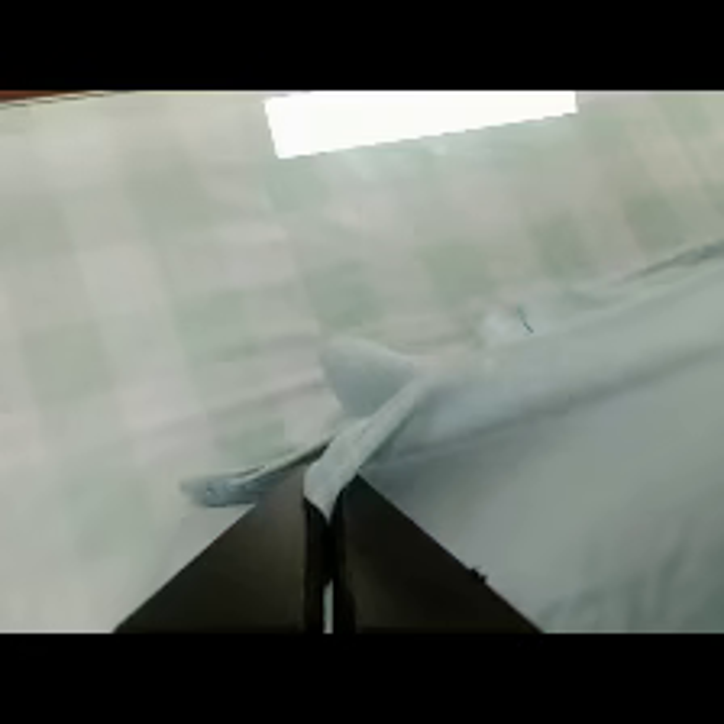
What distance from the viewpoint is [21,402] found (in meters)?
0.382

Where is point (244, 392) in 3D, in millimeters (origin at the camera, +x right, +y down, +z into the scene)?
(-49, 10, 412)

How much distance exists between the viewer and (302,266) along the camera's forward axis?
450mm

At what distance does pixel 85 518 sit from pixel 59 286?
0.125 metres

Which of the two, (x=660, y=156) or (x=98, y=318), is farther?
(x=660, y=156)

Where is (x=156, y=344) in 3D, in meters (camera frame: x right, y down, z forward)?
(-0.095, -0.016, 0.410)

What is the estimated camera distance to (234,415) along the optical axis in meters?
0.406

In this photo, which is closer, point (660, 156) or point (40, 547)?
point (40, 547)

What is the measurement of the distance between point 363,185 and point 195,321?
14.2 cm

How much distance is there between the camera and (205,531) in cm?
38.0

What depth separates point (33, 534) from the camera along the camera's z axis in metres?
0.360

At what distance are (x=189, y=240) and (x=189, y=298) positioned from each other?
37mm

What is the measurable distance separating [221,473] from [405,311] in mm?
146

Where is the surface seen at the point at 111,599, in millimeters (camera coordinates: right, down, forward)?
(-104, 104, 357)

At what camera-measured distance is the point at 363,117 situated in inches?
19.74

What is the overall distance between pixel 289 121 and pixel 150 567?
283 mm

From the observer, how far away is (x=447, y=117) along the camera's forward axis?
0.520 m

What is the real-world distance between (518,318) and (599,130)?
7.03 inches

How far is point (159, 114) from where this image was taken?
463 mm

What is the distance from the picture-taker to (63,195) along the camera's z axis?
0.429m
